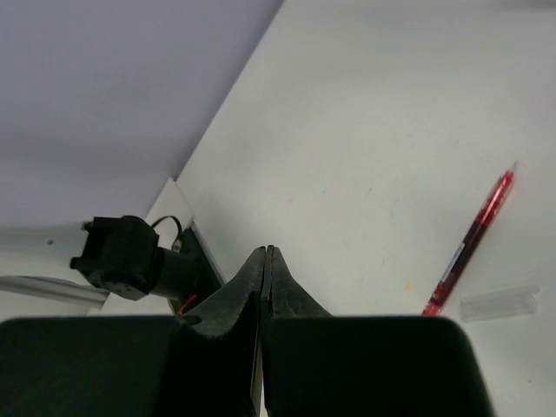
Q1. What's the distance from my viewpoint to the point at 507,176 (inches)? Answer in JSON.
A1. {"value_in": 9.2}

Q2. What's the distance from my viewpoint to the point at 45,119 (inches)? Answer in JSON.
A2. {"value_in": 22.4}

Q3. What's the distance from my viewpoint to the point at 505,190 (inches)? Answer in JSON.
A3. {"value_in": 9.1}

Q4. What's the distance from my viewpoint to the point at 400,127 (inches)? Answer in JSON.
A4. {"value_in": 12.6}

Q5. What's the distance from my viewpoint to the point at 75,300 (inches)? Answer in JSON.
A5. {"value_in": 25.0}

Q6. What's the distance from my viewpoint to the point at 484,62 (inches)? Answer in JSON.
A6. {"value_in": 11.1}

